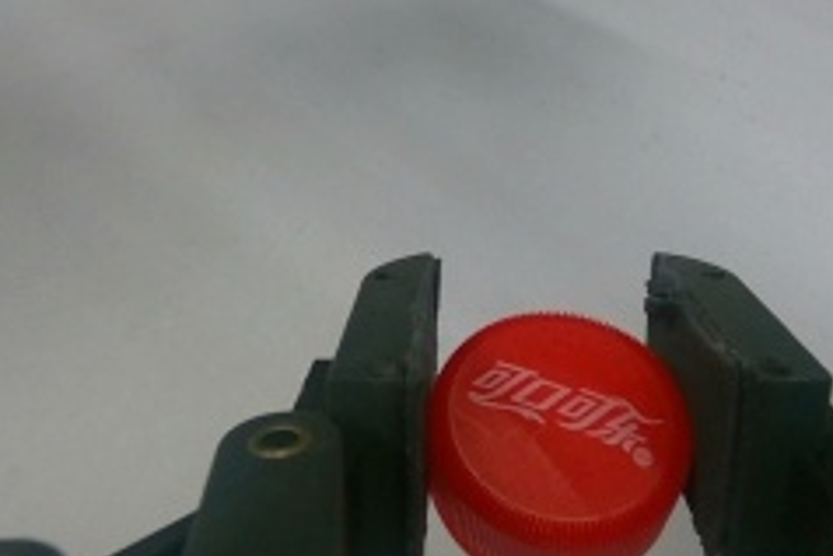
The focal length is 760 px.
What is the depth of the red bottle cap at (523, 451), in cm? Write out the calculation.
Real size ≈ 2.8 cm
Opposite edges: (428, 451), (691, 451)
Size in pixels = 691 − 428 = 263 px
Depth = focal length × real size ÷ size in pixels = 760 × 2.8 ÷ 263 = 8.1 cm
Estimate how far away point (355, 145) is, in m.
0.22
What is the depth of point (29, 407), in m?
0.19
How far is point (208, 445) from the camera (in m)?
0.18
